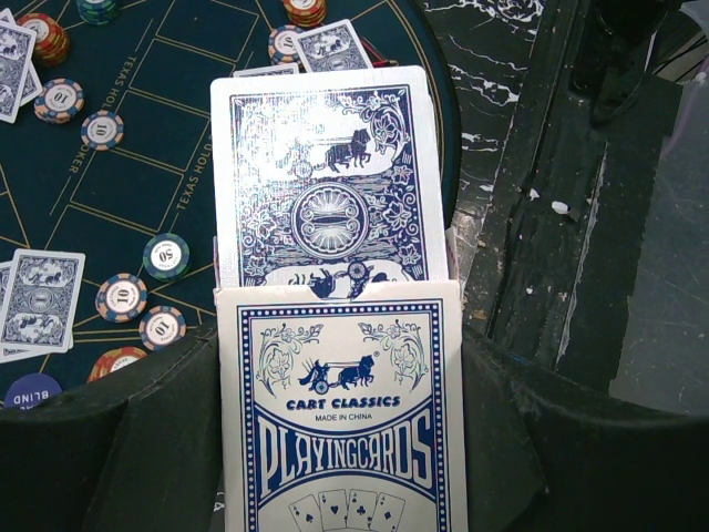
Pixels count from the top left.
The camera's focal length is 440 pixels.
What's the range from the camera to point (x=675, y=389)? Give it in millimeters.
I'd say 395mm.
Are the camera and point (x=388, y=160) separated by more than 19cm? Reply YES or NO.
NO
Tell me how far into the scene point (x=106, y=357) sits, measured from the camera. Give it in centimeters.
Estimated at 35.6cm.
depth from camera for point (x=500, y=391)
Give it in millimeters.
87mm or so.
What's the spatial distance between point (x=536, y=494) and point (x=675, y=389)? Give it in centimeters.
They're about 47.6cm apart.
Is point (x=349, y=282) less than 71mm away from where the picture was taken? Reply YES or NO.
NO
